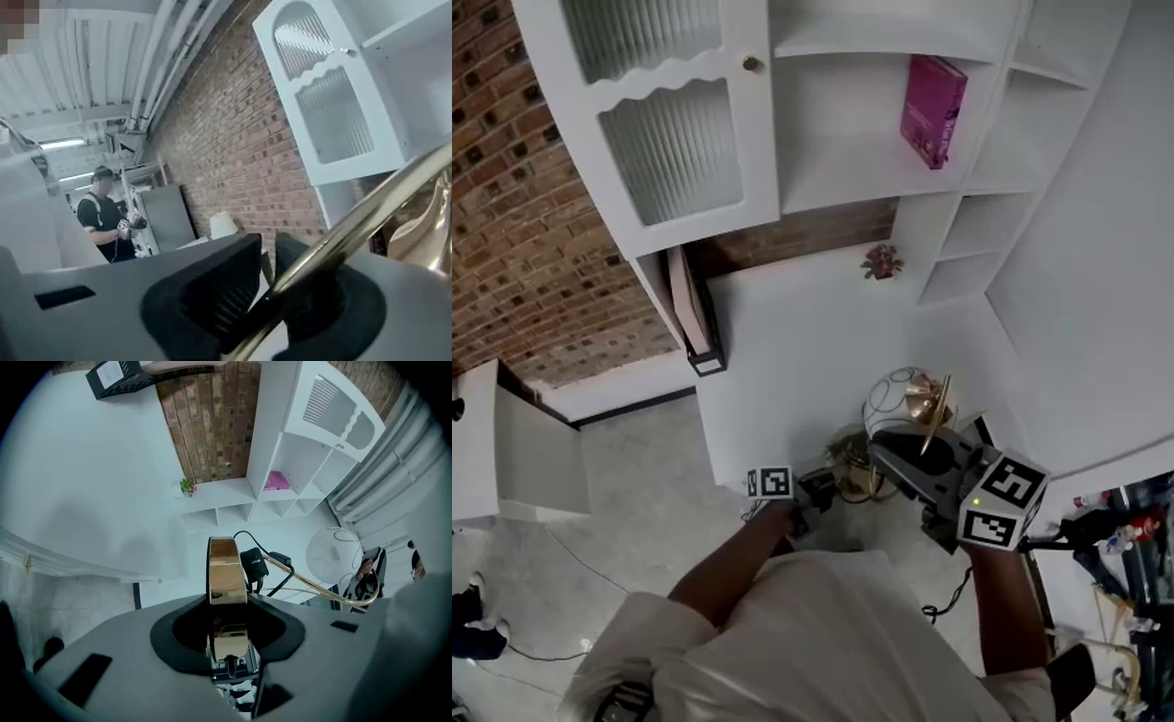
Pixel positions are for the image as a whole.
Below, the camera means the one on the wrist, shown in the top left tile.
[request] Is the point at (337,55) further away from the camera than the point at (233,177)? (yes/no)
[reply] No.
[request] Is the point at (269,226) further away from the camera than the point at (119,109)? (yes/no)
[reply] No.
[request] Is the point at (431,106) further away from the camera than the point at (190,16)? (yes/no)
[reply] No.
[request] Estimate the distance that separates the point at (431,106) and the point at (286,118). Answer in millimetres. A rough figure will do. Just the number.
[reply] 699
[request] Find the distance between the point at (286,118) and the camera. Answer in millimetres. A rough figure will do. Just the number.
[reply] 965
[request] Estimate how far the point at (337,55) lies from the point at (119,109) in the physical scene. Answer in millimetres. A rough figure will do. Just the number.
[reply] 3390
